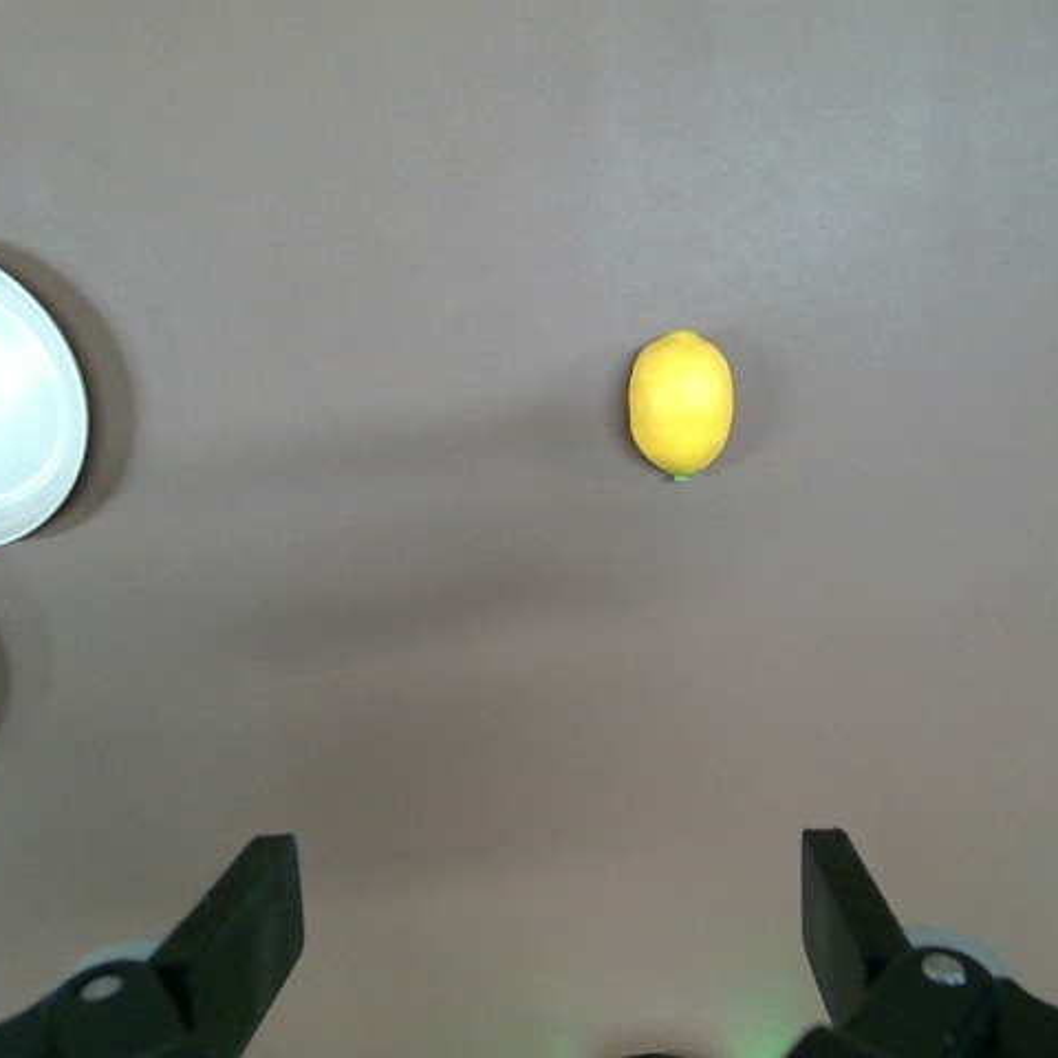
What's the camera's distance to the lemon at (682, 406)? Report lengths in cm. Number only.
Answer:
48.6
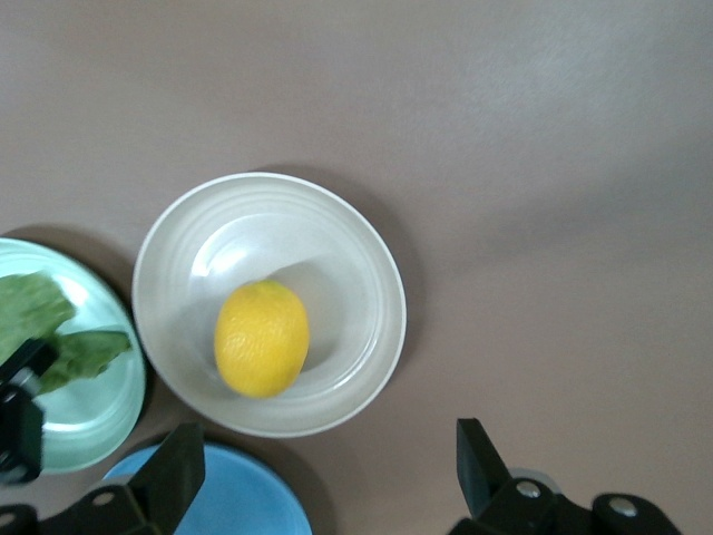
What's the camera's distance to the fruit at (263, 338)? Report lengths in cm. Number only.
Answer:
26.9
